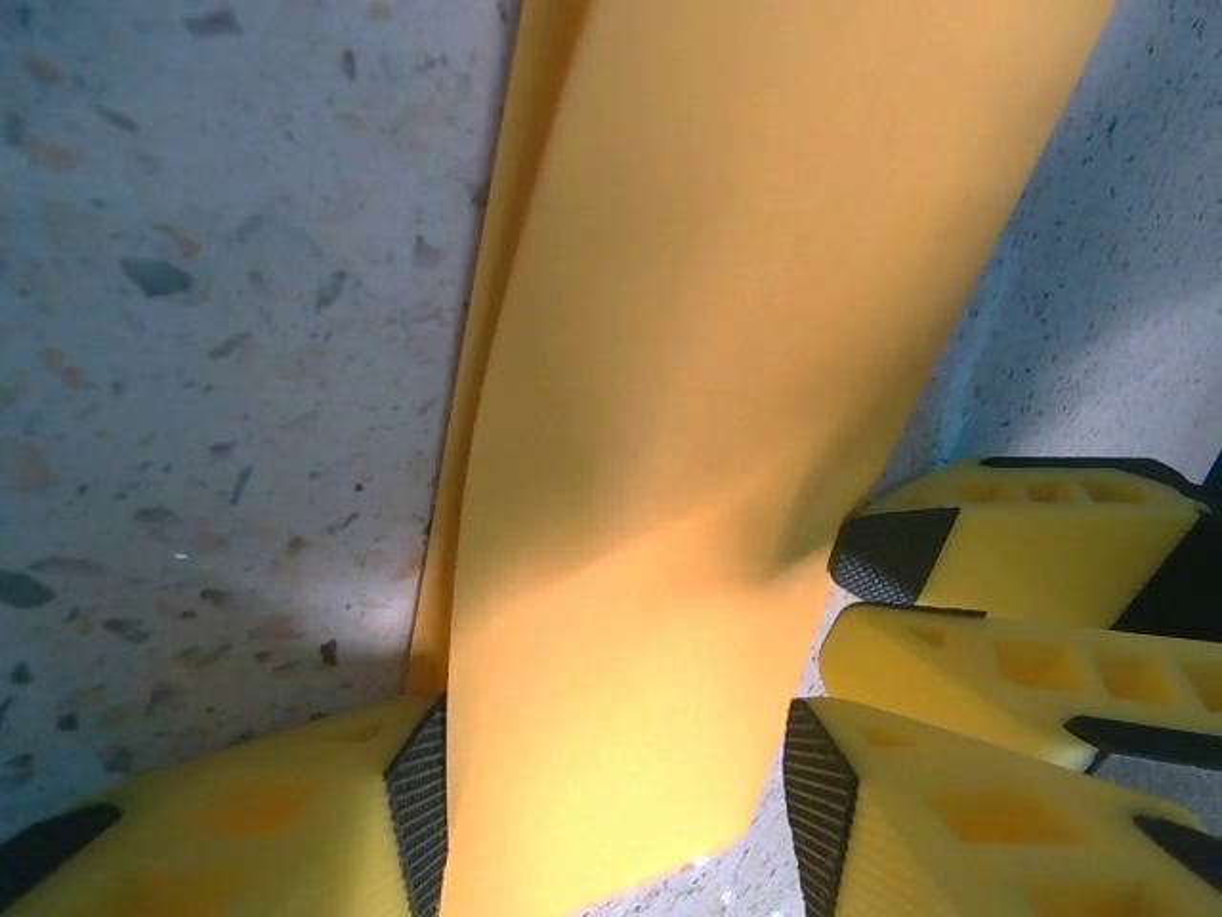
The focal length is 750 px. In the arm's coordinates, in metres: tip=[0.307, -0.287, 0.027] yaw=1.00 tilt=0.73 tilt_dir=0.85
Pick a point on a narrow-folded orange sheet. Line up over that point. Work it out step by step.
Narrow-folded orange sheet: at (770, 191)
Where the gripper would land: (547, 659)
Offset right in the image: about 0.036 m
Offset up in the image: about 0.057 m
Image right, in the arm's axes = (cos(yaw), sin(yaw)) = (cos(1.00), sin(1.00)) = (0.540, 0.841)
Image up, in the arm's axes = (-sin(yaw), cos(yaw)) = (-0.841, 0.540)
Move = offset right * image right + offset up * image up = 0.036 * (0.540, 0.841) + 0.057 * (-0.841, 0.540) = (-0.028, 0.061) m
New position = tip + move = (0.307, -0.287) + (-0.028, 0.061) = (0.279, -0.226) m
Distance to move = sqrt((-0.028)^2 + 0.061^2) = 0.067 m
Lined up before the move (within 0.02 m)? 0.067 >= 0.02, so no
